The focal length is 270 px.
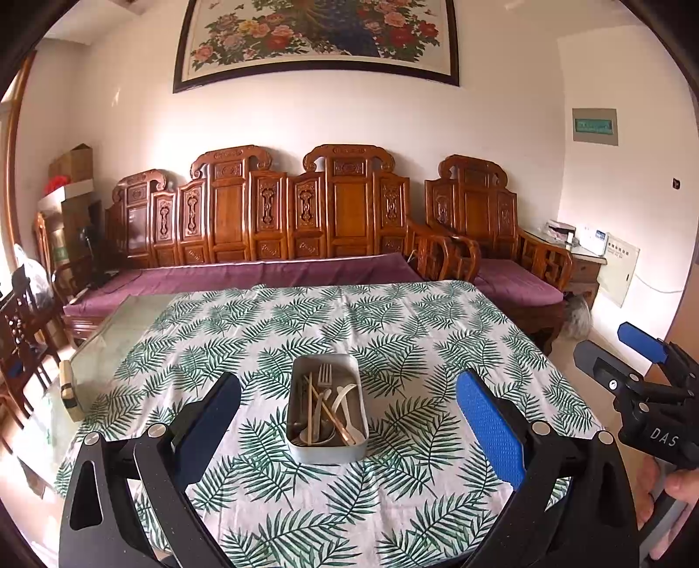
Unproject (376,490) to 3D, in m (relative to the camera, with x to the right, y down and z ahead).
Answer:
(0.040, 0.279, 0.314)

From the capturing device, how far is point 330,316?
74.0 centimetres

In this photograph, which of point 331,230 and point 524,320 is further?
point 331,230

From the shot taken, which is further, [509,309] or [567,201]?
[567,201]

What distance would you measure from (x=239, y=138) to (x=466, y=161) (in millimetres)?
1394

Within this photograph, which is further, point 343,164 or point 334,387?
point 343,164

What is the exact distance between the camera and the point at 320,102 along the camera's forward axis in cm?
124.6

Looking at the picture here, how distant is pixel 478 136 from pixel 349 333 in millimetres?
1585

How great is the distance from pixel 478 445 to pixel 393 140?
5.107 feet

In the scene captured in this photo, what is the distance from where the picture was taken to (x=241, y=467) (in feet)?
1.093

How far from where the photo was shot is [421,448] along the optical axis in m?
0.379

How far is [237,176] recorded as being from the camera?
134.2 centimetres

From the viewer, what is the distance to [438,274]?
1.103m

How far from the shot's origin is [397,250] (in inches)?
61.01

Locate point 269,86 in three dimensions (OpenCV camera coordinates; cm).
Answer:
(-46.4, -123.5, 116.2)

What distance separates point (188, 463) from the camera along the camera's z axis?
0.063 meters

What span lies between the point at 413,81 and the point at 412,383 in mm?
1661

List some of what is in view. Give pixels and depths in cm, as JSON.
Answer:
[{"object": "leaf-print tabletop", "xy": [415, 332], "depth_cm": 67.6}]
